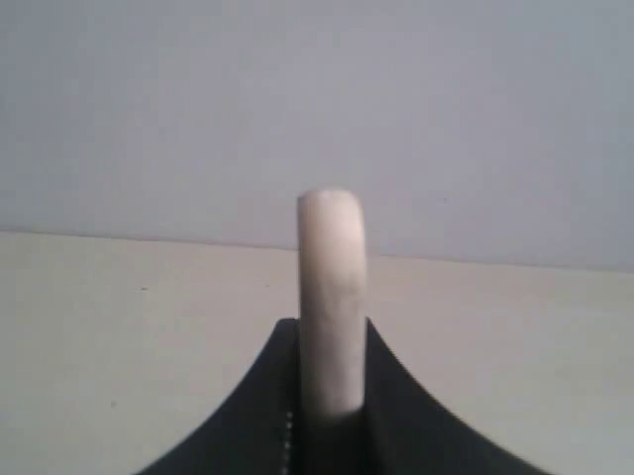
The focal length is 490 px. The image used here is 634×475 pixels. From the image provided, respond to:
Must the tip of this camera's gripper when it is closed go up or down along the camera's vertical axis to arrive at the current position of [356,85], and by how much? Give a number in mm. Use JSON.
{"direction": "up", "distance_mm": 135}

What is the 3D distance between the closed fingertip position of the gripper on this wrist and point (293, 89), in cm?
29.0

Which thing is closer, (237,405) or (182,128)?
(237,405)

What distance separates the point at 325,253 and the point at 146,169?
0.40 m

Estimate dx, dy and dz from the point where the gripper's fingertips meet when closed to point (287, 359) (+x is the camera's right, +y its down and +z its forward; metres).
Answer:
(-0.007, -0.007, -0.026)

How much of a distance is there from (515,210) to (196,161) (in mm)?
291

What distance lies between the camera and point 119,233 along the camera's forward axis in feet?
1.66

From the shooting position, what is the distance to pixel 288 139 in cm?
40.9

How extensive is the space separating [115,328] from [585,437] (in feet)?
1.30

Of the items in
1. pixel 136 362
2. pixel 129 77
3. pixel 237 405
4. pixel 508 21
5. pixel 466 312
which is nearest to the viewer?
pixel 237 405

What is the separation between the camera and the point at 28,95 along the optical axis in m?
0.40

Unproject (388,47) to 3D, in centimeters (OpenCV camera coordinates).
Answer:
(5.2, -12.2, 35.0)

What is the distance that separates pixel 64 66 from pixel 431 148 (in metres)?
0.30

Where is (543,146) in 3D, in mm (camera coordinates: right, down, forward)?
(185, -58, 398)

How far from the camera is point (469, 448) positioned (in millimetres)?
66

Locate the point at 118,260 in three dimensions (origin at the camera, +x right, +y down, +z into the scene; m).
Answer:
(-0.201, 0.043, 0.502)

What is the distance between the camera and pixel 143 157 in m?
0.43

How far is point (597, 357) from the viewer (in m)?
0.43

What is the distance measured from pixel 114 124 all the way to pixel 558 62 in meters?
0.35

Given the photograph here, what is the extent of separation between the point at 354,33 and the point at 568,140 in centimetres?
19.3

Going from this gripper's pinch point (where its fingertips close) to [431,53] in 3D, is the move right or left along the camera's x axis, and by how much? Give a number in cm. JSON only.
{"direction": "right", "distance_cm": 8.1}

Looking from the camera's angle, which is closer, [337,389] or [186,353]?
[337,389]

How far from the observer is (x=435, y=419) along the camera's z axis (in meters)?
0.07

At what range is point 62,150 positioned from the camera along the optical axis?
43.6cm

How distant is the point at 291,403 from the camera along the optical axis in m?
0.09

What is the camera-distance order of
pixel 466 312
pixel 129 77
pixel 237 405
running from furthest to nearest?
pixel 466 312
pixel 129 77
pixel 237 405
